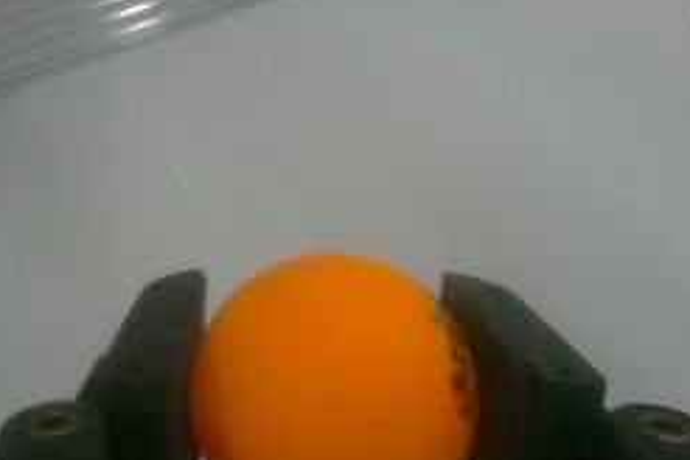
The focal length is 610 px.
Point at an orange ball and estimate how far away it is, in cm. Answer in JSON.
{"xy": [335, 402], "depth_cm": 6.4}
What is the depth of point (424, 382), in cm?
6.6
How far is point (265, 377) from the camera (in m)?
0.067
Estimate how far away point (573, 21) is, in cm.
21.6
